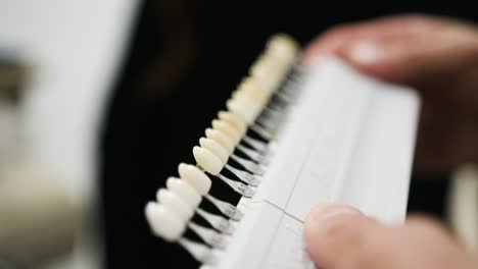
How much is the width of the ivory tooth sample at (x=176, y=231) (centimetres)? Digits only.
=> 0.8
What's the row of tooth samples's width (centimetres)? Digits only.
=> 2.6
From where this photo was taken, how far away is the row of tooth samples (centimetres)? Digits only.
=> 24.3
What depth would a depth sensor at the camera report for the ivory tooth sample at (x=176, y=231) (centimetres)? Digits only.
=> 21.9
